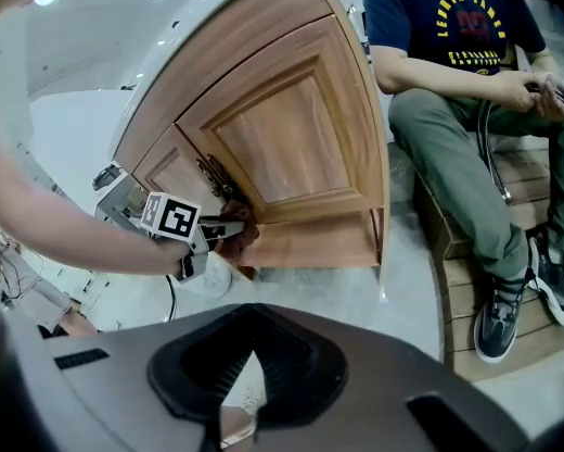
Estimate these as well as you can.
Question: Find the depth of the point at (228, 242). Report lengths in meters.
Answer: approximately 0.343 m

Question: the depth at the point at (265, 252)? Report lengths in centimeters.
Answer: approximately 65.8 cm

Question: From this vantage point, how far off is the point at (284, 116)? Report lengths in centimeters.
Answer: approximately 19.4 cm

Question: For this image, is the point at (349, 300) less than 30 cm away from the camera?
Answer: no

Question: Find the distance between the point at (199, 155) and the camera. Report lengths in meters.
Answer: approximately 0.257 m

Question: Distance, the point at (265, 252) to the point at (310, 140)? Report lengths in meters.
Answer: approximately 0.510 m

